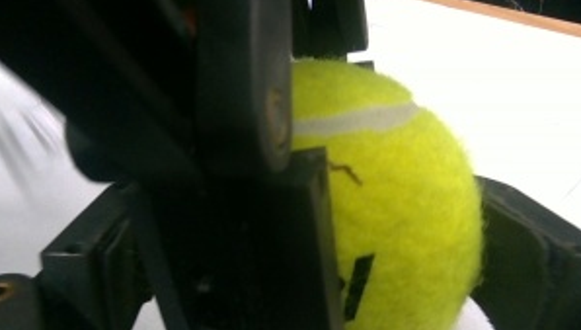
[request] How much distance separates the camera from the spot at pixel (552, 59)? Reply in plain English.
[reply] Maybe 33.2 cm.
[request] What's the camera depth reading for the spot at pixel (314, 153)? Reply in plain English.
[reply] The camera is 4.3 cm from the spot at pixel (314, 153).
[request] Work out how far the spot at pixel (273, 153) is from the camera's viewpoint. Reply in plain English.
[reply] 3.9 cm.
